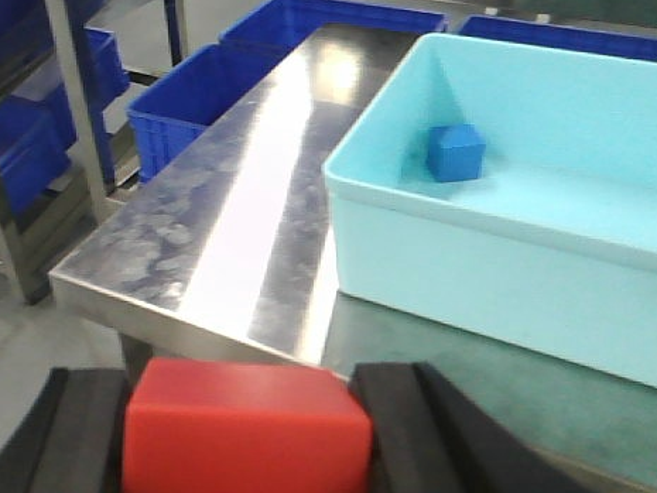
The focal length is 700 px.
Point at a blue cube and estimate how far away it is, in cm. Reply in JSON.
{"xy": [455, 154], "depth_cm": 56.7}
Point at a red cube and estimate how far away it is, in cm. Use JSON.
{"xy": [247, 456], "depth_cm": 9.6}
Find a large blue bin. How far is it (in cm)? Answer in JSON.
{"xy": [201, 89], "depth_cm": 140.4}
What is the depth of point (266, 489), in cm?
9.7
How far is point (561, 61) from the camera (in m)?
0.546
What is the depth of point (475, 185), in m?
0.574
